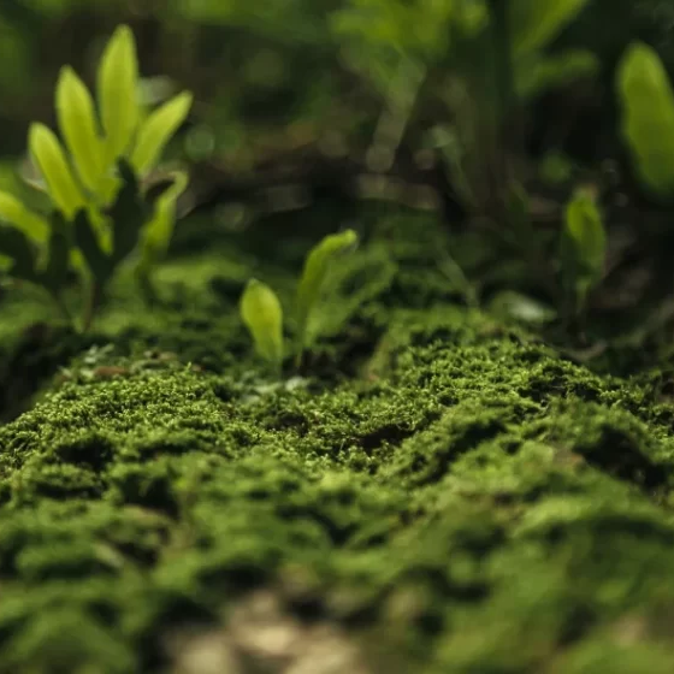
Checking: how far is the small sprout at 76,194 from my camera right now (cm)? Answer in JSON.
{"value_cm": 19.7}

